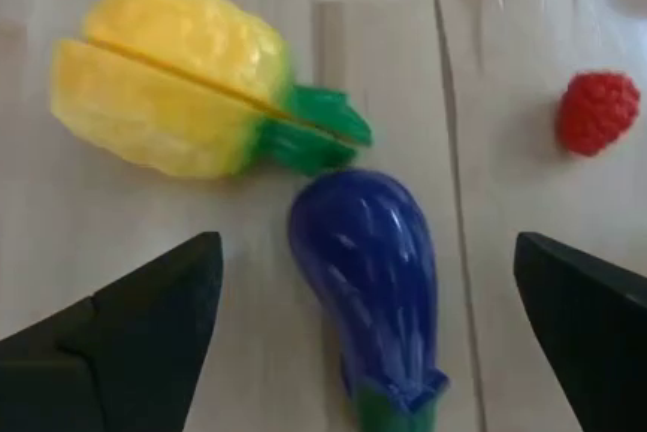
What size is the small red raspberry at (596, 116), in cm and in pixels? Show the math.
Real size ≈ 2.7 cm
Edge pixels: (592, 156), (602, 72)
Apparent size = √((602 − 592)² + (156 − 72)²) = 85 px
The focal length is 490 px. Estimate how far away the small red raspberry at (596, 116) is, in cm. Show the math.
Distance from the camera = focal length × real size ÷ apparent size = 490 × 2.7 ÷ 85 = 15.6 cm
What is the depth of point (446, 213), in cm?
15.3
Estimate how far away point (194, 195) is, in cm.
14.3
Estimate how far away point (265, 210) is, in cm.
14.4
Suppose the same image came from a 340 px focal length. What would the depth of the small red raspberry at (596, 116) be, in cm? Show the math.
Distance from the camera = focal length × real size ÷ apparent size = 340 × 2.7 ÷ 85 = 10.8 cm
